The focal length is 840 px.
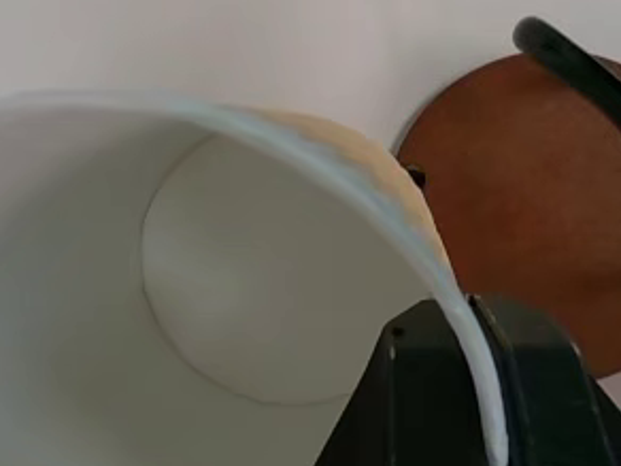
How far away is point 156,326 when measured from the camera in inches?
6.10

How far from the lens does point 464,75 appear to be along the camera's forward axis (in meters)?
0.26

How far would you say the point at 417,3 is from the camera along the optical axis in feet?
0.88

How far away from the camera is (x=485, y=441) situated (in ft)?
0.21

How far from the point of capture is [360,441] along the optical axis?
65 millimetres

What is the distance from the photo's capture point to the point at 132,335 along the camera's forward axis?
14.9cm

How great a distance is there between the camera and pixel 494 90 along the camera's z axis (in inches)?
10.09

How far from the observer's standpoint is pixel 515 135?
25.5 centimetres
